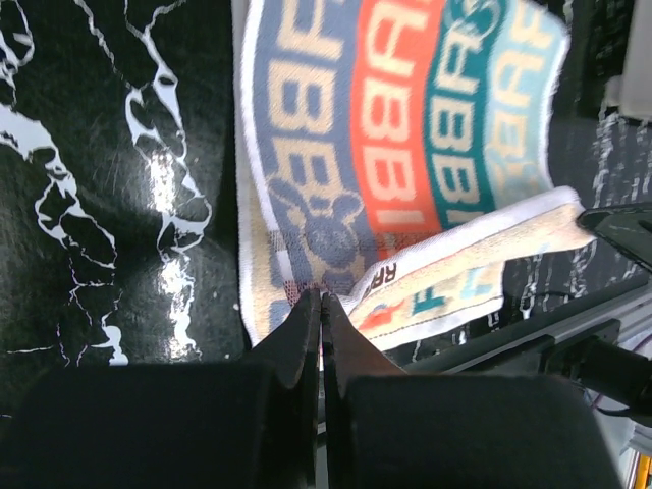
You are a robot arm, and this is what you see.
the spot at 316,87 or the spot at 94,275 in front ... The spot at 94,275.
nearest to cam (the spot at 330,182|the spot at 79,322) ... The spot at 79,322.
viewer distance to the spot at 151,450 ... 30 millimetres.
the spot at 322,270 distance from viewpoint ... 239 millimetres.
the spot at 402,213 camera depth ... 262 millimetres.
the spot at 322,270 / the spot at 79,322 distance ... 127 millimetres.
